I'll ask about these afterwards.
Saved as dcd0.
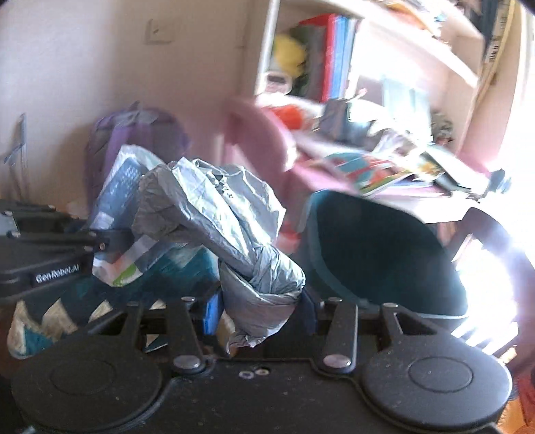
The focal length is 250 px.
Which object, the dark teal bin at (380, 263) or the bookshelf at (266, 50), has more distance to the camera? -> the bookshelf
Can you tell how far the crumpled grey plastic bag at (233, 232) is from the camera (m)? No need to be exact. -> 0.12m
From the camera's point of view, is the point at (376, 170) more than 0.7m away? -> no
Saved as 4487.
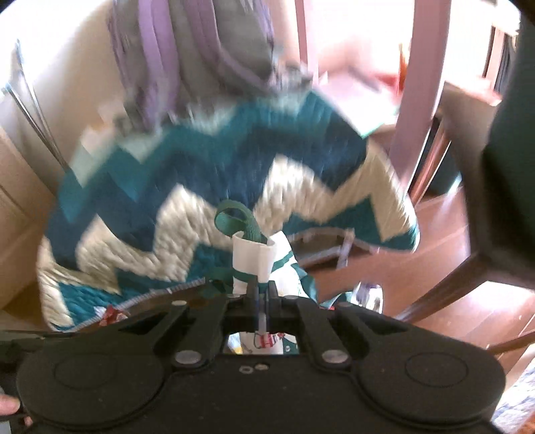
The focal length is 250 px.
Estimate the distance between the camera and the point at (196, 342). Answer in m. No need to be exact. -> 0.06m
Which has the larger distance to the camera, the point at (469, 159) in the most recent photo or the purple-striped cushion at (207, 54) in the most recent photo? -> the purple-striped cushion at (207, 54) in the most recent photo
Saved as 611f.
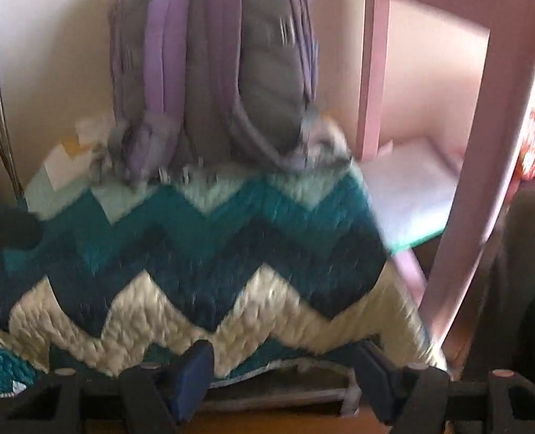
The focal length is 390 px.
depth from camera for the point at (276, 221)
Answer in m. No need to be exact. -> 0.53m
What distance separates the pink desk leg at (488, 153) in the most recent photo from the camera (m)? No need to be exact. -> 0.35m
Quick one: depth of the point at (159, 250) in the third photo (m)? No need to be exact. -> 0.50m
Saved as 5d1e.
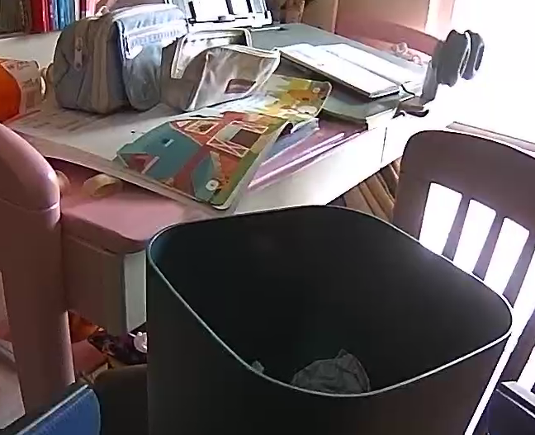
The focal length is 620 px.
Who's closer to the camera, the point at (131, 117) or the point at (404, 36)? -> the point at (131, 117)
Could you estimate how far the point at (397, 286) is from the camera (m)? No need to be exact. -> 0.52m
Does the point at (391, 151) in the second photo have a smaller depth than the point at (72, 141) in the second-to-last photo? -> yes
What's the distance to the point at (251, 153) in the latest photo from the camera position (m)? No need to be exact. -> 0.58m
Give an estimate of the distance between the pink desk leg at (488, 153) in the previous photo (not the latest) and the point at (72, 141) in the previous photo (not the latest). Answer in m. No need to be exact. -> 0.80m
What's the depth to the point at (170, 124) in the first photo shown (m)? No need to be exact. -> 0.71m
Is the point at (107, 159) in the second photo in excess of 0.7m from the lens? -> no
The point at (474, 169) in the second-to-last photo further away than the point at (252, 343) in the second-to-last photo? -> no
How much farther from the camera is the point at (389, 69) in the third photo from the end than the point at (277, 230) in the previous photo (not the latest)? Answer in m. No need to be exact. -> 0.19m
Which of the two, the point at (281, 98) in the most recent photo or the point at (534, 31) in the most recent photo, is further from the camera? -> the point at (534, 31) in the most recent photo
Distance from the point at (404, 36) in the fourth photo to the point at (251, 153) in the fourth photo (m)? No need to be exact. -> 1.02m
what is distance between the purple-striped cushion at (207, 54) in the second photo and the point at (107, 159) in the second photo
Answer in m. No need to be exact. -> 0.29m
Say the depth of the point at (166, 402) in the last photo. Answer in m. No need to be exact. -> 0.43m
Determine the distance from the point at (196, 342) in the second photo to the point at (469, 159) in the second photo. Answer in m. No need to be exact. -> 0.36m
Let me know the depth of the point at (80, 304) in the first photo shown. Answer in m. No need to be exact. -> 0.49m
